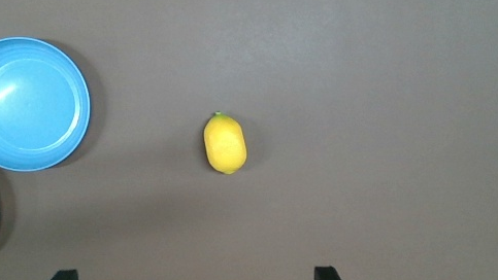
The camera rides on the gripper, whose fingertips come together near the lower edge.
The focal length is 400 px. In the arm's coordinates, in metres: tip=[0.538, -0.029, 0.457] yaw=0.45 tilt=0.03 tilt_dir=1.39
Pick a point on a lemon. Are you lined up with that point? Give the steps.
Lemon: pixel (223, 132)
Spot straight below the gripper: (209, 143)
Gap right in the image ≈ 0.021 m
Gap up in the image ≈ 0.016 m
Image right, in the arm's axes = (cos(yaw), sin(yaw)) = (cos(0.45), sin(0.45)) = (0.900, 0.435)
Image up, in the arm's axes = (-sin(yaw), cos(yaw)) = (-0.435, 0.900)
Move = gap right × image right + gap up × image up = 0.021 × (0.900, 0.435) + 0.016 × (-0.435, 0.900) = (0.012, 0.024) m
New position = tip + move = (0.538, -0.029) + (0.012, 0.024) = (0.550, -0.005) m
Distance to move = √(0.012² + 0.024²) = 0.027 m
Lined up (within 0.02 m)? 0.027 ≥ 0.02, so no
